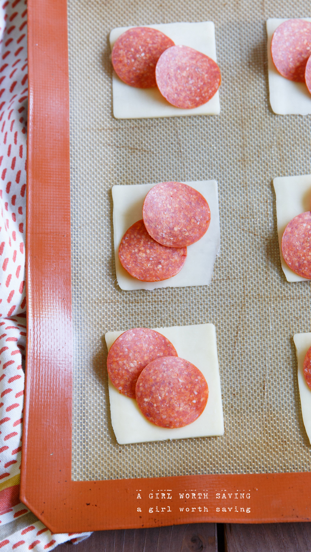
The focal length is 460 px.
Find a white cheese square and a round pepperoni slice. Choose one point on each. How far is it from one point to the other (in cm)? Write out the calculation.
White cheese square: pixel (196, 355), depth ~ 23.1 cm
Round pepperoni slice: pixel (172, 392), depth ~ 22.2 cm
Offset across the image ~ 2.1 cm
Depth offset = 23.1 - 22.2 = 0.9 cm
Distance = sqrt(offset across the image**2 + depth offset**2) = sqrt(2.1**2 + 0.9**2) = 2.3 cm
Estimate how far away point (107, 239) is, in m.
0.24
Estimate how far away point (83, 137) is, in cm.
24.4
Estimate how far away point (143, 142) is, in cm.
24.4
